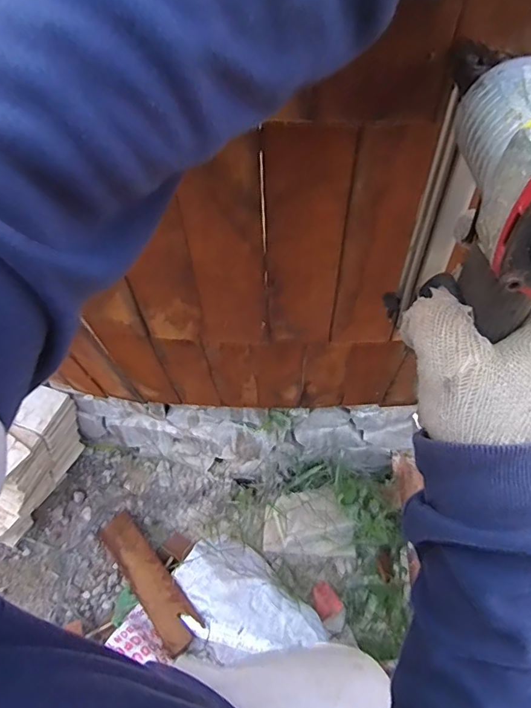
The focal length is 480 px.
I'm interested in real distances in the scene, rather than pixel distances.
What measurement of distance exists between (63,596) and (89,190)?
1151 mm

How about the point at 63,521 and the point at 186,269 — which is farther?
the point at 63,521

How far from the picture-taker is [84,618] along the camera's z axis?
3.476 feet

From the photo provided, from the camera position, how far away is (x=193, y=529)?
116.3cm

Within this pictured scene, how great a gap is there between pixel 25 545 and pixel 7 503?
0.168 m

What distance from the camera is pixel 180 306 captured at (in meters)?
0.588

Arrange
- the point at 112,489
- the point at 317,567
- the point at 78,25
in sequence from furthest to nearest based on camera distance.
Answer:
the point at 112,489, the point at 317,567, the point at 78,25

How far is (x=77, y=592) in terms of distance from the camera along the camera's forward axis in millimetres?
1088

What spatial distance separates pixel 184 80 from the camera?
0.177 m

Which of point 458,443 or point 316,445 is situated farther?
point 316,445

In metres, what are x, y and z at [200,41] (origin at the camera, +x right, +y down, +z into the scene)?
(-0.023, -0.110, 0.172)

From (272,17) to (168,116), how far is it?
5.2cm

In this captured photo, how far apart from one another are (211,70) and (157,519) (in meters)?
1.140

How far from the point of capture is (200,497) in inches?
47.09

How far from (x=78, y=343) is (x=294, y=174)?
50.9cm

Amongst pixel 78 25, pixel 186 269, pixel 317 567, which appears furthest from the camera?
pixel 317 567

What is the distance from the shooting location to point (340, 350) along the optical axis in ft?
2.439

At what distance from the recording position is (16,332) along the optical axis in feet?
0.618

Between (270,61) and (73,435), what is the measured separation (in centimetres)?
111.8

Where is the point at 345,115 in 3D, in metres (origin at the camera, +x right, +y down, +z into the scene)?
(0.052, -0.155, 0.315)

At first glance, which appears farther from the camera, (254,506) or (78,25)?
(254,506)

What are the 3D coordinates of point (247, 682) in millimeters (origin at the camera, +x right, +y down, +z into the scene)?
(-21, 388, 569)

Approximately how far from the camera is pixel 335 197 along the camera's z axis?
44.0 centimetres
